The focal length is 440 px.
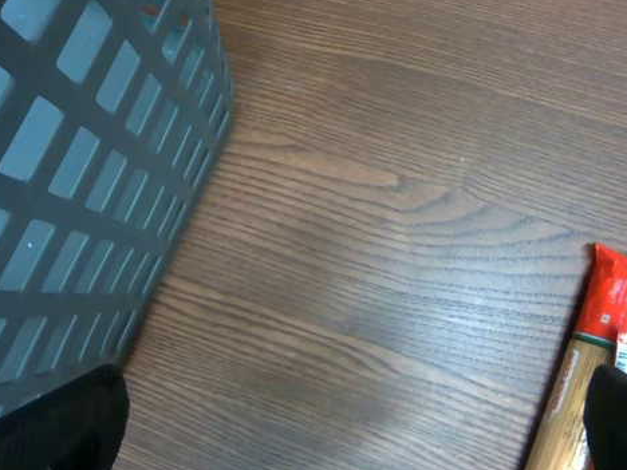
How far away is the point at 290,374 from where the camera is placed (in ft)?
0.999

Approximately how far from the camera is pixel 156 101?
0.201 metres

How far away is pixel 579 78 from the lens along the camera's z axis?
0.322 m

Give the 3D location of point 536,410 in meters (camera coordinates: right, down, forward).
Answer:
(0.152, 0.120, 0.282)

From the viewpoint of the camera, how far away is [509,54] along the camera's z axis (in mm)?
332

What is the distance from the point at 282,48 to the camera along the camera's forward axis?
35.2 centimetres

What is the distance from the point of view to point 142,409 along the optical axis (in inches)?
12.26

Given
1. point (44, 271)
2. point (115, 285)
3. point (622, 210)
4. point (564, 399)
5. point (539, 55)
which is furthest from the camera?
point (539, 55)

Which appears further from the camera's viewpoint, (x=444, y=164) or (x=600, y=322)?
(x=444, y=164)

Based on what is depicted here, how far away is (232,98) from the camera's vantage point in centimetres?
29.5

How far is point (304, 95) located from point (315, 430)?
0.247 metres

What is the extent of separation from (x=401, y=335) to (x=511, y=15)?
0.270 metres

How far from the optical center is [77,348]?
0.728 feet

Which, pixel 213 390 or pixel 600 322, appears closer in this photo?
pixel 600 322

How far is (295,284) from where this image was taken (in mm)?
316

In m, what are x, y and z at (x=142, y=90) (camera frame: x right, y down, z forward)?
(-0.071, -0.060, 0.187)

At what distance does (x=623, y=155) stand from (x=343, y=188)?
21.3cm

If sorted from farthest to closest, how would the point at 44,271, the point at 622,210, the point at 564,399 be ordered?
the point at 622,210 > the point at 564,399 > the point at 44,271

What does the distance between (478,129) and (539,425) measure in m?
0.216

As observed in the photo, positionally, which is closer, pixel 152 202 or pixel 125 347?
pixel 152 202

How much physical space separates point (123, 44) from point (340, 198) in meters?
0.188

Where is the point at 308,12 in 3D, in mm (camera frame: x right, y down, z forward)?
(-3, -182, 356)

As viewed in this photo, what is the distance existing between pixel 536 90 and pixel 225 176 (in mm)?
249
